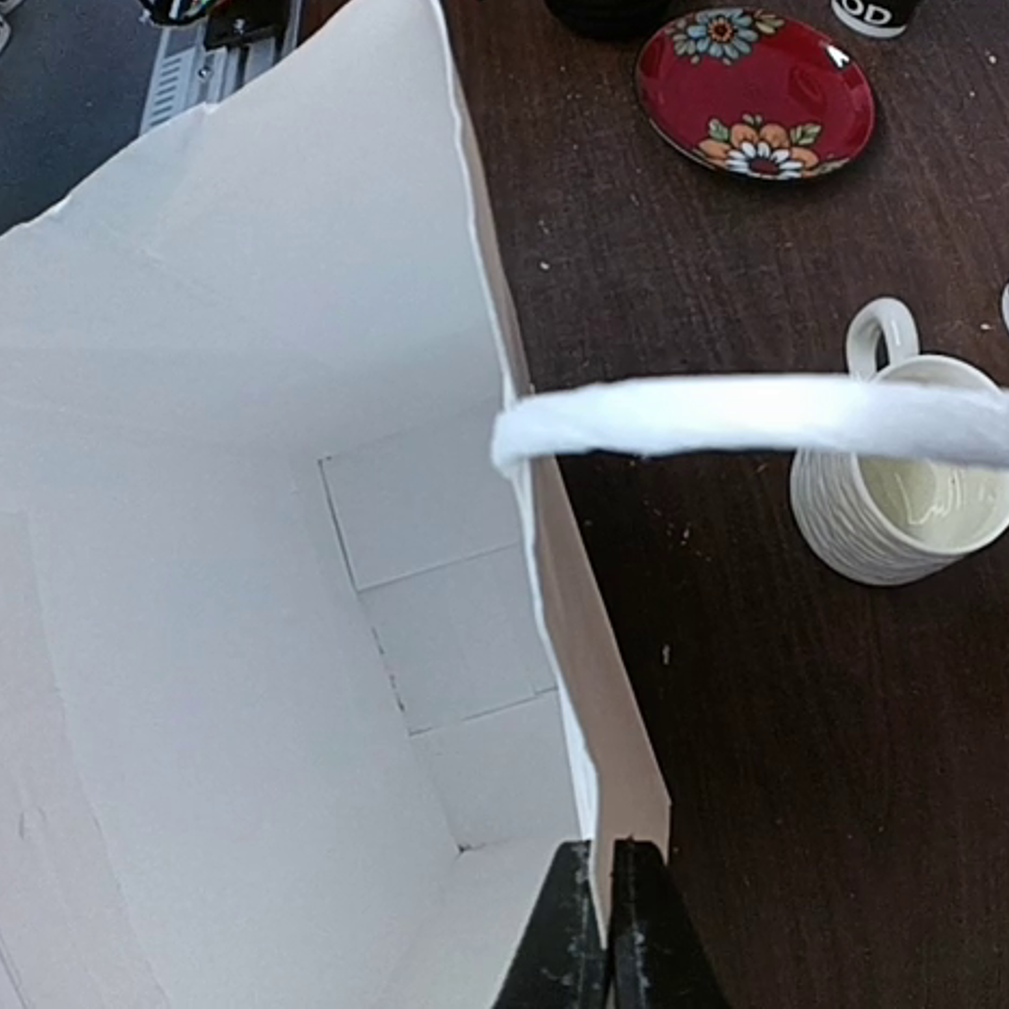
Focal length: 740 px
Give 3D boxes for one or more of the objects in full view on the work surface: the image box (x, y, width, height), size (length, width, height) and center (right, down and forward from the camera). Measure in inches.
1. red floral plate: [637, 6, 238, 174], [6.0, 5.8, 0.6], [6.2, -10.5, 15.9] in

